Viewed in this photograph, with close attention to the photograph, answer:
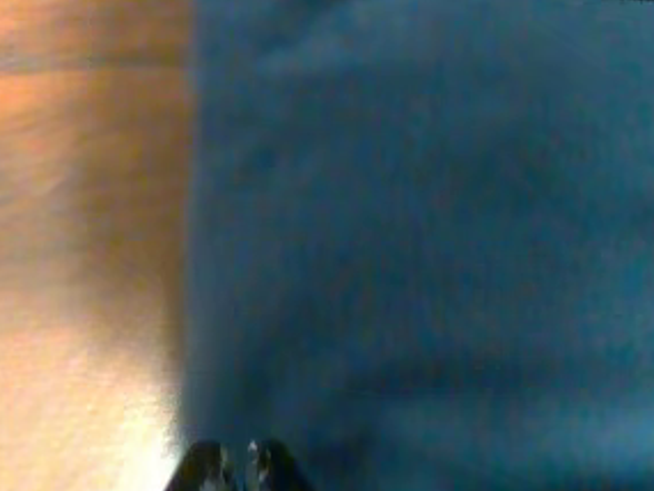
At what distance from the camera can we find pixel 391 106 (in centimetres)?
13.2

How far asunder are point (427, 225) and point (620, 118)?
0.127ft

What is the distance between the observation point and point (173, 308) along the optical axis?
0.457 ft

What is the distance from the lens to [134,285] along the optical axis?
5.45 inches

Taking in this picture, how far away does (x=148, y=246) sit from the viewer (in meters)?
0.137

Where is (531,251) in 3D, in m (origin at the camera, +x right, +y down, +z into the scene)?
(0.035, 0.001, 0.136)

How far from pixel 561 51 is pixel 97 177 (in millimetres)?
86

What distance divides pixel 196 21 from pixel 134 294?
0.052m

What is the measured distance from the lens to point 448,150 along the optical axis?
0.438ft

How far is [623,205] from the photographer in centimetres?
13.9

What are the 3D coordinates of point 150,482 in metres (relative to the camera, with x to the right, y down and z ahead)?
(-0.035, 0.046, 0.143)

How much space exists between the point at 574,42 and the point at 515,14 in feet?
0.038

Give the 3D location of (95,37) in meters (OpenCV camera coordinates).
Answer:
(-0.043, -0.038, 0.132)

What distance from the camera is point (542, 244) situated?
0.447 feet

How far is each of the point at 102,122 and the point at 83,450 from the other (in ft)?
0.208

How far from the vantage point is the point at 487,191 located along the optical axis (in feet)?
0.443

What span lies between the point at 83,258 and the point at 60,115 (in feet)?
0.089

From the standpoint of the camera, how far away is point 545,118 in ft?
0.441
